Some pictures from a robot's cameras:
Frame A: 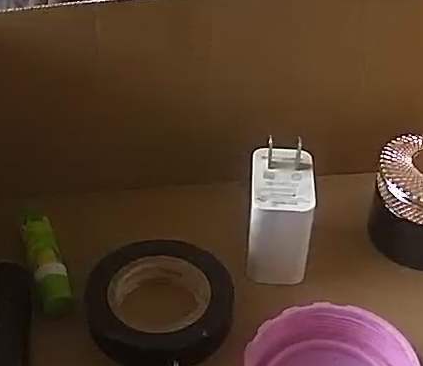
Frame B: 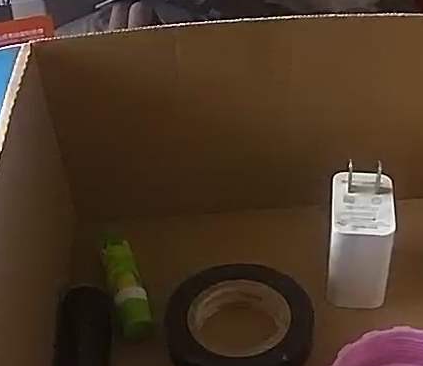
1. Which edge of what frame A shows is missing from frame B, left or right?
Right.
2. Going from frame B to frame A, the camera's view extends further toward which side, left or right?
Right.
